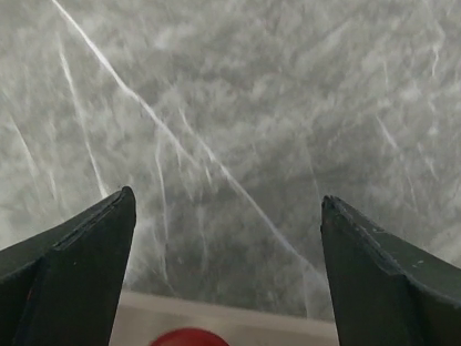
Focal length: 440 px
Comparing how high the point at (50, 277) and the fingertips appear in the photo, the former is lower.
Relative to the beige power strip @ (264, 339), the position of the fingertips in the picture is higher.
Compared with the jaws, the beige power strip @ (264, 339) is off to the right.
